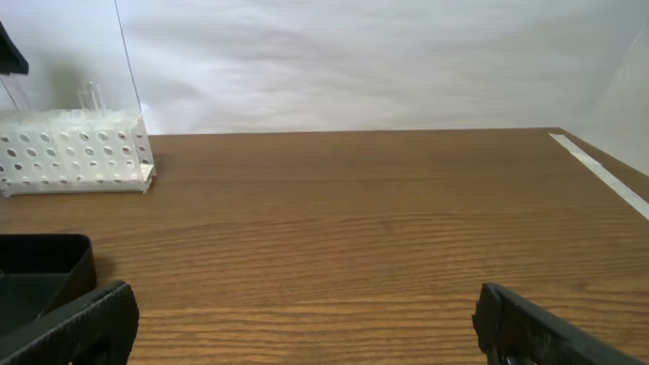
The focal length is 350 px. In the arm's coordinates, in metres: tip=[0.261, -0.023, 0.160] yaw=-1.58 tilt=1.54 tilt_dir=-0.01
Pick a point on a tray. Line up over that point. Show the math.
Tray: pixel (23, 267)
Going straight down, the gripper lands: below the picture
Offset right in the picture: about -0.272 m
Offset up in the picture: about 0.177 m
Picture right, in the arm's axes = (cos(yaw), sin(yaw)) = (cos(-1.58), sin(-1.58)) = (-0.009, -1.000)
Picture up, in the arm's axes = (-sin(yaw), cos(yaw)) = (1.000, -0.009)
Move = offset right * picture right + offset up * picture up = -0.272 * (-0.009, -1.000) + 0.177 * (1.000, -0.009) = (0.179, 0.270) m
Target = tip + move = (0.261, -0.023) + (0.179, 0.270) = (0.440, 0.247) m
Length of the move = sqrt(0.179^2 + 0.270^2) = 0.324 m
Already lined up (within 0.02 m)? 0.324 >= 0.02, so no
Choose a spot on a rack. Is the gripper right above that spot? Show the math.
Rack: pixel (65, 150)
Going straight down, the gripper lands: below the picture
Offset right in the picture: about -0.298 m
Offset up in the picture: about 0.317 m
Picture right, in the arm's axes = (cos(yaw), sin(yaw)) = (cos(-1.58), sin(-1.58)) = (-0.009, -1.000)
Picture up, in the arm's axes = (-sin(yaw), cos(yaw)) = (1.000, -0.009)
Move = offset right * picture right + offset up * picture up = -0.298 * (-0.009, -1.000) + 0.317 * (1.000, -0.009) = (0.320, 0.295) m
Target = tip + move = (0.261, -0.023) + (0.320, 0.295) = (0.581, 0.272) m
Length of the move = sqrt(0.320^2 + 0.295^2) = 0.435 m
Lined up (within 0.02 m)? 0.435 >= 0.02, so no
